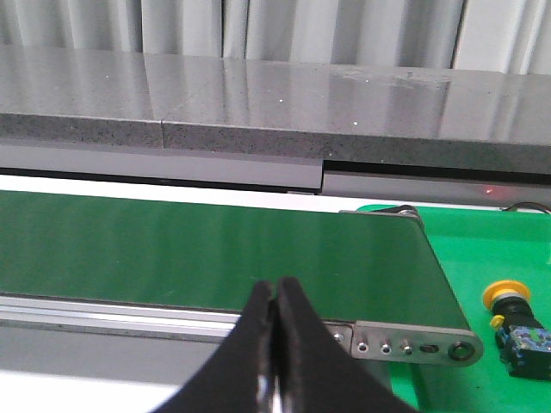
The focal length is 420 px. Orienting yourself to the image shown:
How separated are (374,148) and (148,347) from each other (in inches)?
15.12

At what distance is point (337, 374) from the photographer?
69mm

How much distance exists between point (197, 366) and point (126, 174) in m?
0.383

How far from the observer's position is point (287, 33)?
1.113 metres

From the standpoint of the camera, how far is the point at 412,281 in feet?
1.033

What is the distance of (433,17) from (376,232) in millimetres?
898

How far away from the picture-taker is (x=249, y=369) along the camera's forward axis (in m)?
0.072

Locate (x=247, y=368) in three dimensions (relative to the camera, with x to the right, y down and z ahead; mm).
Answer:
(-4, 29, 72)

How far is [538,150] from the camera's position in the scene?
0.544m

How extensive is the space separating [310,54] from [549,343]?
3.042 feet

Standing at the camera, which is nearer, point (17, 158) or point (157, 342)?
point (157, 342)

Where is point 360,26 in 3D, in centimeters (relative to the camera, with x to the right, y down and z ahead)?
(22.3, -43.3, 108.5)

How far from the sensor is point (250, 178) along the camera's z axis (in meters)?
0.605

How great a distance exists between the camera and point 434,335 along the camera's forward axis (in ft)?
0.875

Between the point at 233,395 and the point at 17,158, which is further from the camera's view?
the point at 17,158

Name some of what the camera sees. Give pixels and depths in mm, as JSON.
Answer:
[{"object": "metal end plate", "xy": [412, 342], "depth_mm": 270}]

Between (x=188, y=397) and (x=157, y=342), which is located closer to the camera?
(x=188, y=397)

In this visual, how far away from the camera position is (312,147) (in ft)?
1.864
